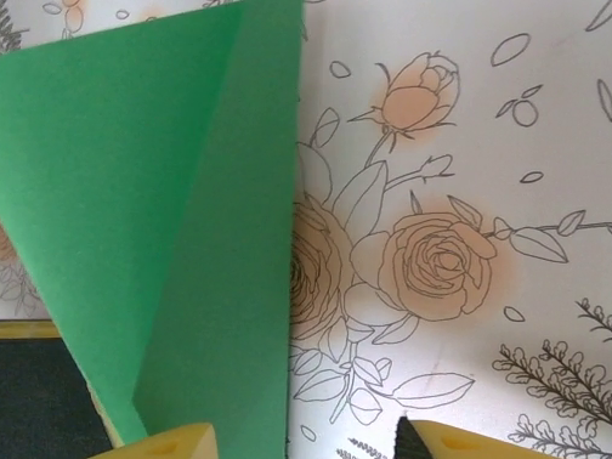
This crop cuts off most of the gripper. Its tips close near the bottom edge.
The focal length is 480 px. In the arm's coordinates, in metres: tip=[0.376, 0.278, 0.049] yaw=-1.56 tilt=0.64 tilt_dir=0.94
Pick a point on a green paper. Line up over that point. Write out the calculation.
Green paper: at (128, 149)
Where the gripper would land: (377, 389)
Offset right in the image ≈ -0.032 m
Offset up in the image ≈ 0.058 m
Image right, in the arm's axes = (cos(yaw), sin(yaw)) = (cos(-1.56), sin(-1.56)) = (0.011, -1.000)
Image up, in the arm's axes = (-sin(yaw), cos(yaw)) = (1.000, 0.011)
Move = offset right × image right + offset up × image up = -0.032 × (0.011, -1.000) + 0.058 × (1.000, 0.011) = (0.058, 0.033) m
Target = tip + move = (0.376, 0.278) + (0.058, 0.033) = (0.434, 0.311) m
Distance to move = √(0.058² + 0.033²) = 0.067 m
Already lined up (within 0.02 m)? 0.067 ≥ 0.02, so no
